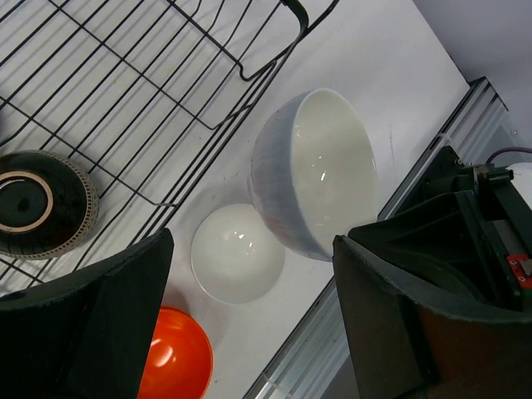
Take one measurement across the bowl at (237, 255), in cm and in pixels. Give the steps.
Actual size: about 12.4 cm
Edge pixels: (205, 219), (263, 294)
Size in the image = sqrt((263 - 205)^2 + (294 - 219)^2) = 95 px
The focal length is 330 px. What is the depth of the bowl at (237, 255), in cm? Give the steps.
Distance from the camera = focal length * actual size / size in the image = 330 * 12.4 / 95 = 43.1 cm
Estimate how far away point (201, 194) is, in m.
0.43
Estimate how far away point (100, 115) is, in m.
0.38
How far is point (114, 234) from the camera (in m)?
0.39
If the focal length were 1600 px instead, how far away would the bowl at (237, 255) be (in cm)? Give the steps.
Distance from the camera = focal length * actual size / size in the image = 1600 * 12.4 / 95 = 208.8 cm
